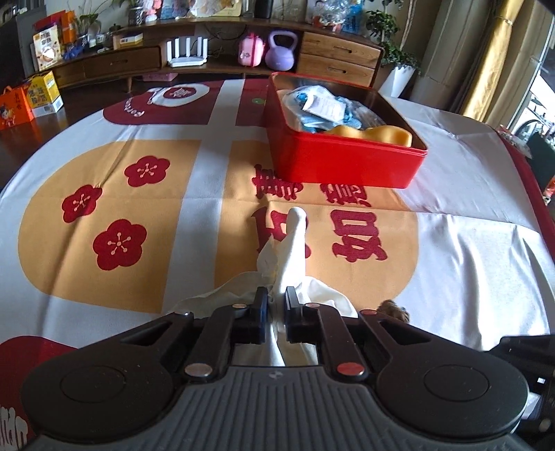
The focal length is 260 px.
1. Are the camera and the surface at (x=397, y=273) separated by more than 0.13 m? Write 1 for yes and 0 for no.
1
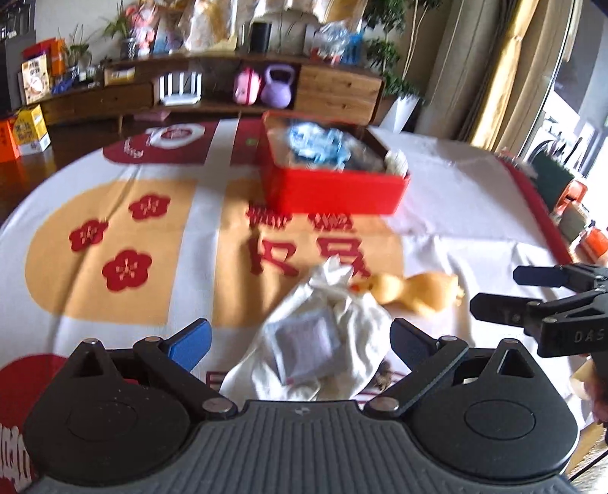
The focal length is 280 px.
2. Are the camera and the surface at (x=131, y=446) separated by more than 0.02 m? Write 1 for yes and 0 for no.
1
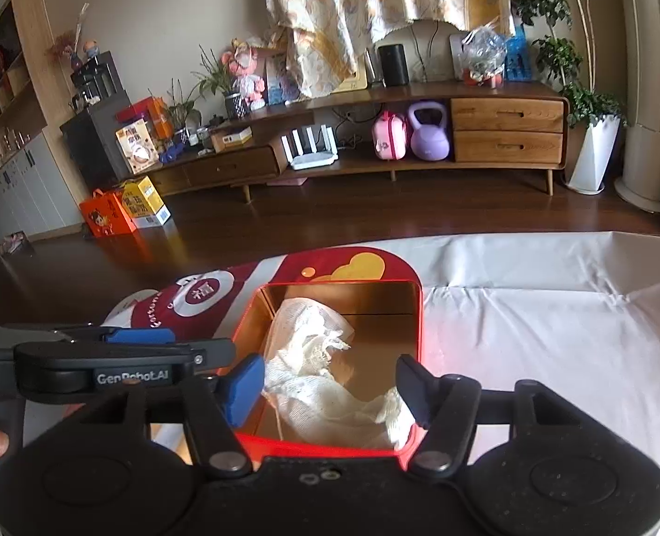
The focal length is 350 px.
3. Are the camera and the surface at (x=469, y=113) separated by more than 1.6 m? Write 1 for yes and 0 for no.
0
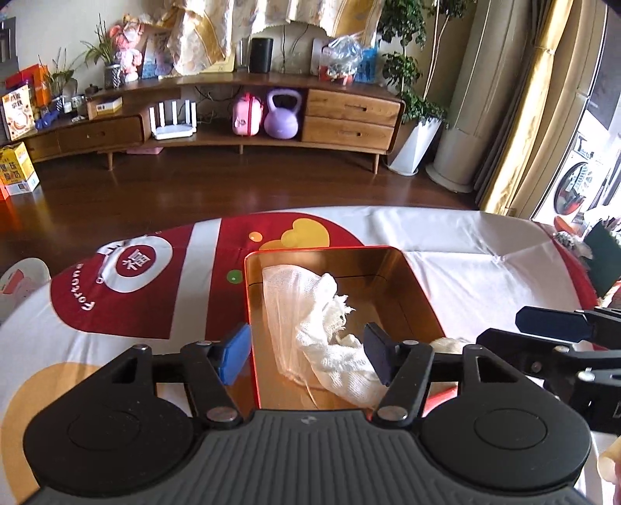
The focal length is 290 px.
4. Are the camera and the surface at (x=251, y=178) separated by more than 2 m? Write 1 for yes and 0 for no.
0
